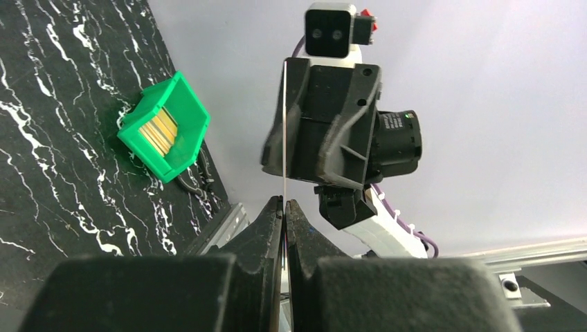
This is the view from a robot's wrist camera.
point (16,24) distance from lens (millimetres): 381
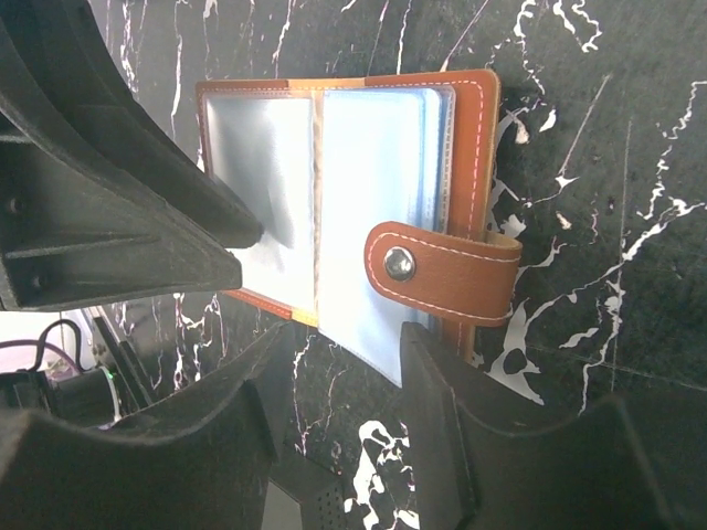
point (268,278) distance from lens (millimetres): 223
